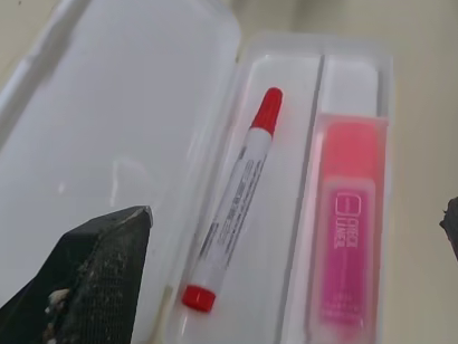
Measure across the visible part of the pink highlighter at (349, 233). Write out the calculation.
Physical size ≈ 2.9 cm
Edge pixels: (315, 231), (379, 236)
Apparent size = √((379 - 315)² + (236 - 231)²) = 64 px
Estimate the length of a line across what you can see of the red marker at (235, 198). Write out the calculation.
Physical size ≈ 1.3 cm
Edge pixels: (224, 194), (250, 204)
Apparent size = √((250 - 224)² + (204 - 194)²) = 28 px
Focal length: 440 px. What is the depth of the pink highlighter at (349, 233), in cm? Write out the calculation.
Distance = focal length · physical size / apparent size = 440 · 2.9 / 64 = 19.9 cm
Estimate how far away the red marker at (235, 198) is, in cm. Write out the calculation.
Distance = focal length · physical size / apparent size = 440 · 1.3 / 28 = 20.4 cm
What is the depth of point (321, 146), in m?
0.236
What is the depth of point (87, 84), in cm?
18.7
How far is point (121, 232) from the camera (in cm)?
8.5
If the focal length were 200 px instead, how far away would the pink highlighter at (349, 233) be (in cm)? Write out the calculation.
Distance = focal length · physical size / apparent size = 200 · 2.9 / 64 = 9.1 cm
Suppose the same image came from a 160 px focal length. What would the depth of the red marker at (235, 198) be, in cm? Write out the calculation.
Distance = focal length · physical size / apparent size = 160 · 1.3 / 28 = 7.4 cm
